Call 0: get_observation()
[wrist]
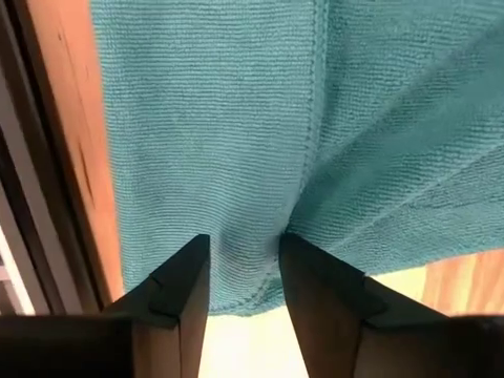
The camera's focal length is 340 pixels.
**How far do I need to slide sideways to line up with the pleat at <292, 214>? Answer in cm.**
right: 1.4 centimeters

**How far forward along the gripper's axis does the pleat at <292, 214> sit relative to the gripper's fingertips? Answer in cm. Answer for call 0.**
approx. 0.6 centimeters

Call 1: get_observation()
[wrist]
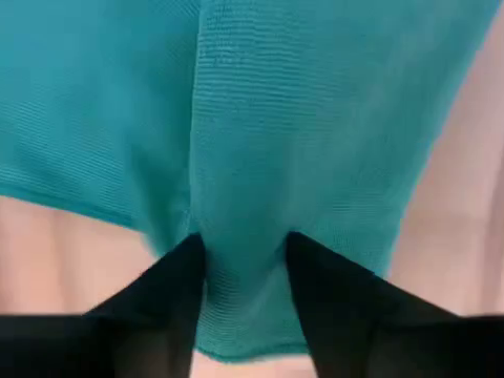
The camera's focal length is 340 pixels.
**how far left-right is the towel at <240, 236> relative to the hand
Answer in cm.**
left: 0.3 centimeters

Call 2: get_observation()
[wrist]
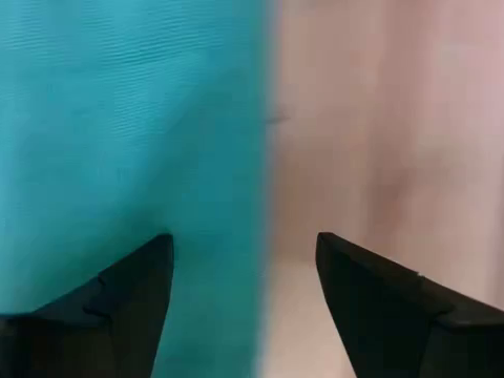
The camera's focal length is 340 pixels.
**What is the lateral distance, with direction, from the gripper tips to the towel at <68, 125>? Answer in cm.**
left: 6.3 centimeters

